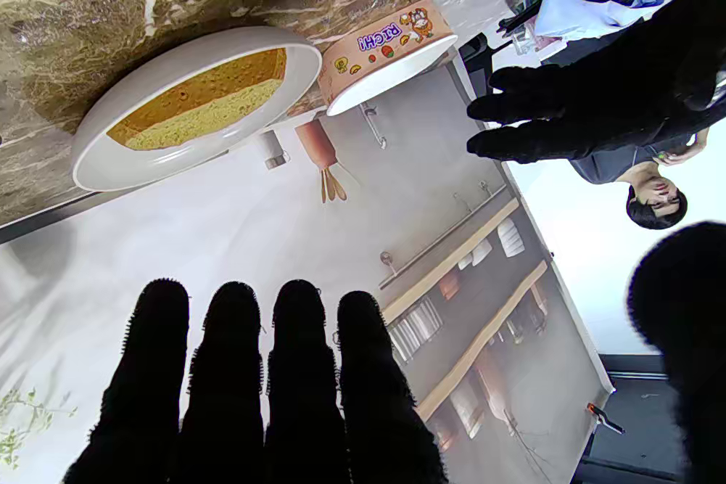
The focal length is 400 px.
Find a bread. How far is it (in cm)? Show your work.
Position in the image: (223, 93)
Edges: (120, 143), (285, 66)
Size in pixels = √((285 − 120)² + (143 − 66)²) = 182 px
Actual size ≈ 15.7 cm
Depth = focal length × actual size / size in pixels = 400 × 15.7 / 182 = 34.5 cm
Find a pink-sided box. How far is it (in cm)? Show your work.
Position in the image: (387, 51)
Edges: (319, 86), (446, 22)
Size in pixels = √((446 − 319)² + (86 − 22)²) = 142 px
Actual size ≈ 16.1 cm
Depth = focal length × actual size / size in pixels = 400 × 16.1 / 142 = 45.4 cm
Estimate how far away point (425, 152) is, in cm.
104.3
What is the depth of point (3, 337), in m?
0.524
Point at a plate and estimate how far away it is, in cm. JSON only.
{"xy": [113, 167], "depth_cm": 37.5}
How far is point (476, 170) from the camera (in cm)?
114.6
